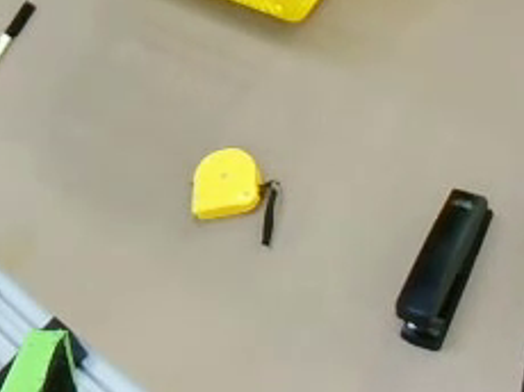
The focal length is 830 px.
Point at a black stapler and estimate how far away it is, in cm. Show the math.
Location: (431, 295)
Endpoints: (411, 343), (469, 195)
Apparent size = √((469 − 411)² + (343 − 195)²) = 159 px
Physical size ≈ 11.9 cm
Depth = focal length × physical size / apparent size = 830 × 11.9 / 159 = 62.1 cm
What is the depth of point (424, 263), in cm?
58.8
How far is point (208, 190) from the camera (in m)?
0.706
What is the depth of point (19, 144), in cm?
83.8
